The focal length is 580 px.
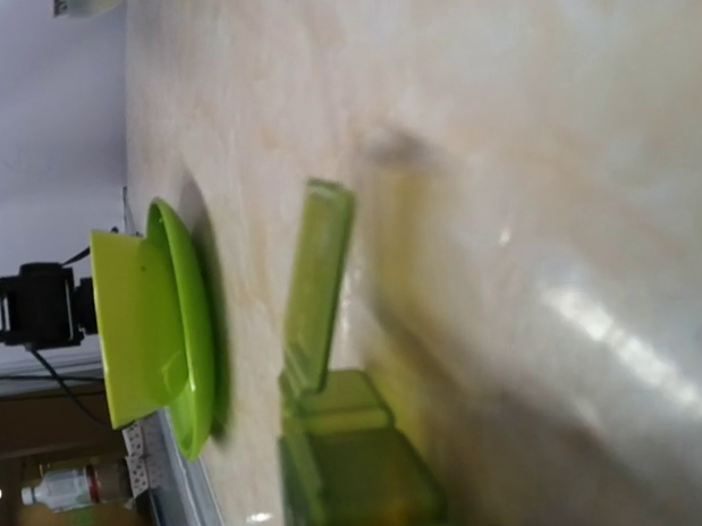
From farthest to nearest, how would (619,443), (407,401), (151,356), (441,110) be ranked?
(151,356) > (407,401) > (441,110) > (619,443)

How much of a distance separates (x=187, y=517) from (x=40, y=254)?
18.66 inches

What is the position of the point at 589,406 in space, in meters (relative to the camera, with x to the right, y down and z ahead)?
(0.033, 0.020, 0.075)

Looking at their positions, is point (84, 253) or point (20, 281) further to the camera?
point (84, 253)

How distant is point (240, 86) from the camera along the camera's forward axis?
208 mm

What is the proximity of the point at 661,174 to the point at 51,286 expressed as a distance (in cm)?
57.7

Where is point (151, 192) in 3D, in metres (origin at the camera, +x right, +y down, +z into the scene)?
(-0.174, -0.062, 0.488)

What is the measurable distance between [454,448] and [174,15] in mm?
316

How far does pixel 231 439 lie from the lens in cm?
28.4

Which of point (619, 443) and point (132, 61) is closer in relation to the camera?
point (619, 443)

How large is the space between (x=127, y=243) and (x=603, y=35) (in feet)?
0.906

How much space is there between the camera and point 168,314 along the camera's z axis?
0.936 feet

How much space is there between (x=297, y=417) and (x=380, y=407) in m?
0.018

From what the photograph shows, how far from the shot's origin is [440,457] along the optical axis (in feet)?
0.362

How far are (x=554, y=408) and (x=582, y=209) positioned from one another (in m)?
0.030

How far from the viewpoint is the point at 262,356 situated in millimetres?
216

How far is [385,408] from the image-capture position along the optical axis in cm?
11.3

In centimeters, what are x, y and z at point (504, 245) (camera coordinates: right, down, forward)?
(2.4, -0.3, 8.8)

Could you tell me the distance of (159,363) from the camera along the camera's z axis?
0.282 meters

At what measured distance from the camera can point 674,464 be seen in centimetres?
6.3

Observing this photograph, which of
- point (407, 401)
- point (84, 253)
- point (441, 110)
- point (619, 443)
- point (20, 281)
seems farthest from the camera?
point (84, 253)

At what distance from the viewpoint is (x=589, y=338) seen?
2.92 inches

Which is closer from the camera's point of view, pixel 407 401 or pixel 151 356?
pixel 407 401
